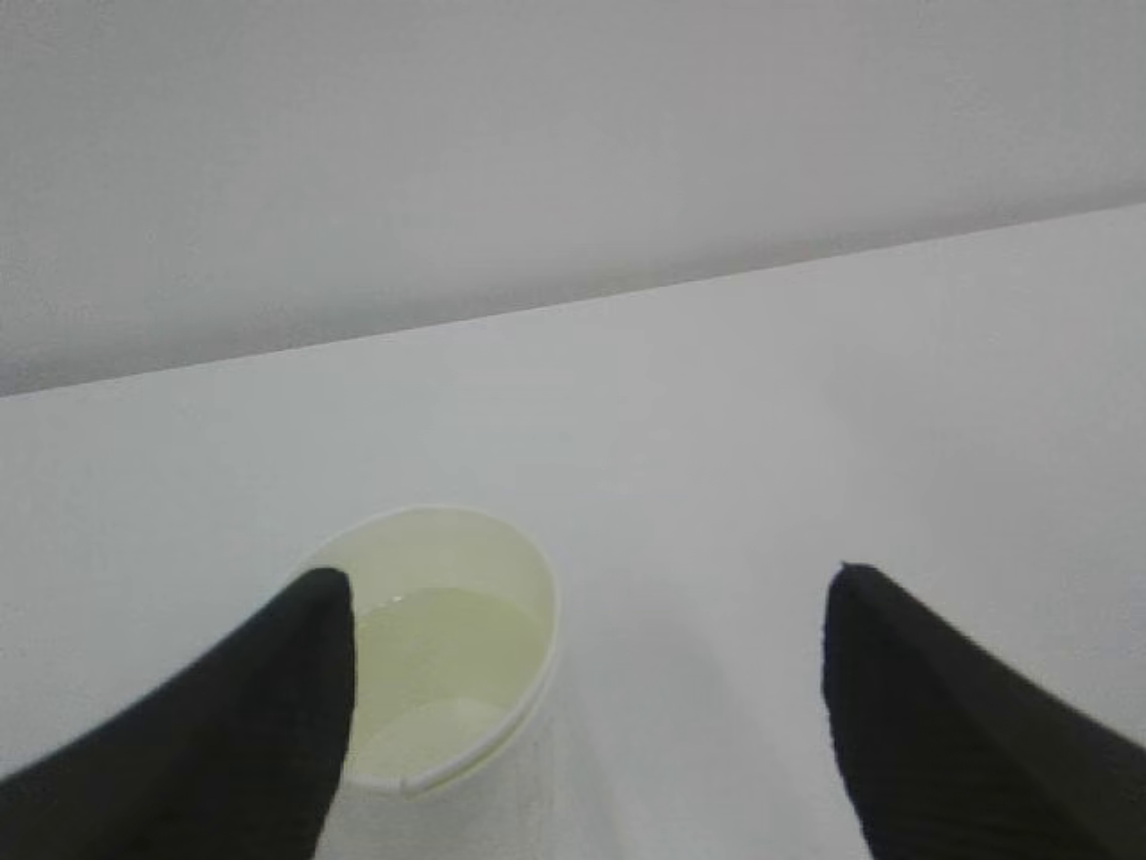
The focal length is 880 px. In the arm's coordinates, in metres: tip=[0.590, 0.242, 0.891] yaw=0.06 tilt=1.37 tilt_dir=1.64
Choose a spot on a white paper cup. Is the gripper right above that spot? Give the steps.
White paper cup: at (448, 774)
Where the gripper would land: below the picture
Gap right in the picture ≈ -0.025 m
Gap up in the picture ≈ 0.013 m
Picture right, in the arm's axes = (cos(yaw), sin(yaw)) = (cos(0.06), sin(0.06)) = (0.998, 0.060)
Picture up, in the arm's axes = (-sin(yaw), cos(yaw)) = (-0.060, 0.998)
Move = gap right × picture right + gap up × picture up = -0.025 × (0.998, 0.060) + 0.013 × (-0.060, 0.998) = (-0.026, 0.011) m
Goal = tip + move = (0.590, 0.242) + (-0.026, 0.011) = (0.564, 0.253) m
Length of the move = √((-0.026)² + 0.011²) = 0.028 m
Lined up (within 0.02 m)? 0.028 ≥ 0.02, so no
